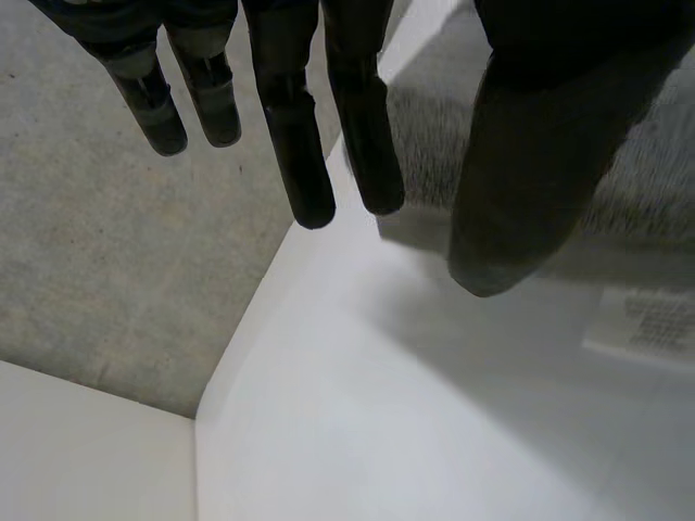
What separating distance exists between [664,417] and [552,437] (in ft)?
0.115

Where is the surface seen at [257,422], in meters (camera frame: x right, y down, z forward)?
(-0.078, 0.136, 0.364)

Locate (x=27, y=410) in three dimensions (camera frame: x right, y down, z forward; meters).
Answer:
(-0.360, 0.165, 0.474)

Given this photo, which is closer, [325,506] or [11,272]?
[325,506]

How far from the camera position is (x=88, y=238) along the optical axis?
54.9cm

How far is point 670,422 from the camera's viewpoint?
0.402 ft

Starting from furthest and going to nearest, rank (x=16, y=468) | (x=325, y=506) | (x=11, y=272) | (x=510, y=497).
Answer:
1. (x=11, y=272)
2. (x=16, y=468)
3. (x=325, y=506)
4. (x=510, y=497)

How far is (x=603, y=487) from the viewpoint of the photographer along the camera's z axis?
12.8 cm

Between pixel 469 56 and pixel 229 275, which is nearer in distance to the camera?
pixel 469 56

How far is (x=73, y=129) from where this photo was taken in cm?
52.0

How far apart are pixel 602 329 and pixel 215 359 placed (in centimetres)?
57.5

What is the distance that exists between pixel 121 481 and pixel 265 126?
0.462 m

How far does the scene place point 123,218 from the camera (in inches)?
21.97

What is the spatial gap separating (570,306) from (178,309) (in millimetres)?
549

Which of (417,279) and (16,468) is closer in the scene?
(417,279)

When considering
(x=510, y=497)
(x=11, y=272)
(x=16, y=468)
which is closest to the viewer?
(x=510, y=497)

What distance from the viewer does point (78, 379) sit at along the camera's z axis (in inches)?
22.67

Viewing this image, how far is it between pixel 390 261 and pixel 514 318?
0.409 feet

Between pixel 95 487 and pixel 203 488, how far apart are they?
10.1 centimetres

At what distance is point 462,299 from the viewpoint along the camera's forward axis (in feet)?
0.719

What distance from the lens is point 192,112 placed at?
1.841 ft

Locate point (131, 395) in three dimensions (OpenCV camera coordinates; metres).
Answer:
(-0.309, 0.188, 0.604)

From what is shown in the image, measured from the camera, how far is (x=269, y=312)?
49.4 centimetres
